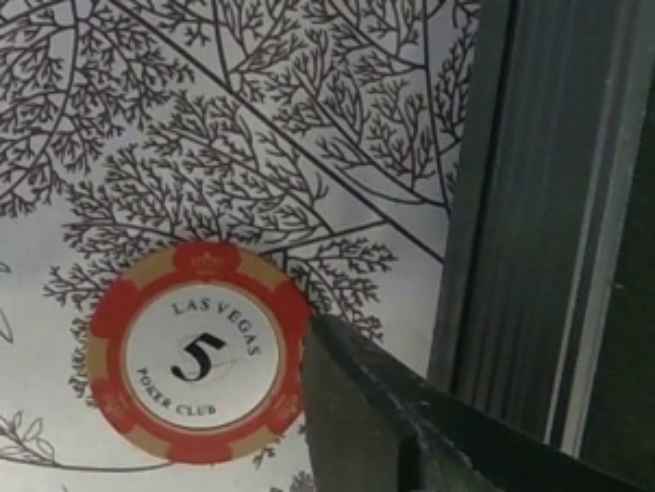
Say the depth of the black briefcase near x=575, y=81.
a) 4.6 inches
b) 3.0 inches
a
Tell me which of the spot at x=38, y=85 and the spot at x=255, y=429 sits nearer to the lens.
a) the spot at x=255, y=429
b) the spot at x=38, y=85
b
Assess if the spot at x=179, y=316 is at a larger distance from the camera than the spot at x=549, y=94.
a) No
b) Yes
b
What's the camera depth reading for the spot at x=466, y=299?
a) 5.7 inches
b) 10.5 inches
a
How far is the spot at x=471, y=40 from the black briefcase near x=575, y=81?
a) 1.7 inches
b) 2.5 inches
a
If I'm looking through this camera, how far away is the spot at x=471, y=40?
a) 6.2 inches
b) 3.9 inches
a
What depth does the camera see the spot at x=381, y=35 at?
a) 12.0 inches
b) 6.1 inches
c) 24.0 inches
d) 47.8 inches
b
